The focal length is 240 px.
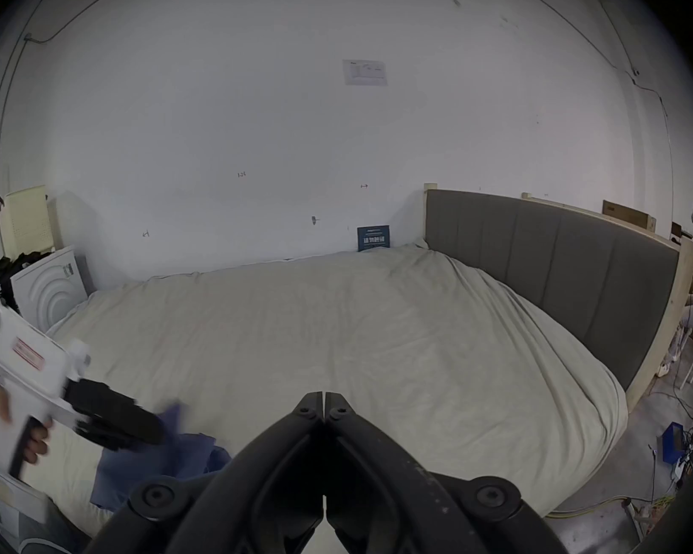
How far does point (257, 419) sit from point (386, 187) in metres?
1.176

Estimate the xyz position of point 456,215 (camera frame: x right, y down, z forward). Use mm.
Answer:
(447, -251, 901)

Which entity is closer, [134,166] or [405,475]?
[405,475]

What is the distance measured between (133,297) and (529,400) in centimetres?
140.5

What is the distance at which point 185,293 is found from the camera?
840 mm

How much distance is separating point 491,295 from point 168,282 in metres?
1.345

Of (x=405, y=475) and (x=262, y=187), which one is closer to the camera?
(x=405, y=475)

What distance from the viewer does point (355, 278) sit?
860 mm

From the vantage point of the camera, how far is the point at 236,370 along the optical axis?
0.443 metres

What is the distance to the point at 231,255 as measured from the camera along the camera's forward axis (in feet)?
3.880

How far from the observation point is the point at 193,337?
0.546m

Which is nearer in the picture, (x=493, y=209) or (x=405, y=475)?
(x=405, y=475)

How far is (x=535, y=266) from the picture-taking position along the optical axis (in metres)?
0.521

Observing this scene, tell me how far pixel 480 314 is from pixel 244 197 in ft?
3.682

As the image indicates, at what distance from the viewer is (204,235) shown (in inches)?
43.97

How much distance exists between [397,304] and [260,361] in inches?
15.24

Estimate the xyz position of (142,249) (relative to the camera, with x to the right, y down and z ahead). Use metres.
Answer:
(-1.178, -0.180, 1.060)

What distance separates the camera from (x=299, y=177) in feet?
3.670

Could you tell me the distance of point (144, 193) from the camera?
962 millimetres

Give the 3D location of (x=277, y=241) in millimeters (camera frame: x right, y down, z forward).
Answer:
(-354, -186, 1206)

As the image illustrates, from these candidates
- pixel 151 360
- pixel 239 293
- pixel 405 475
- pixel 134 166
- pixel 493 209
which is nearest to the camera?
pixel 405 475

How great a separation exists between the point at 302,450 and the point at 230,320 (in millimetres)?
650

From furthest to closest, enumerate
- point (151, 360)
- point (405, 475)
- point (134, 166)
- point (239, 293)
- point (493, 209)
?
point (134, 166) → point (239, 293) → point (493, 209) → point (151, 360) → point (405, 475)
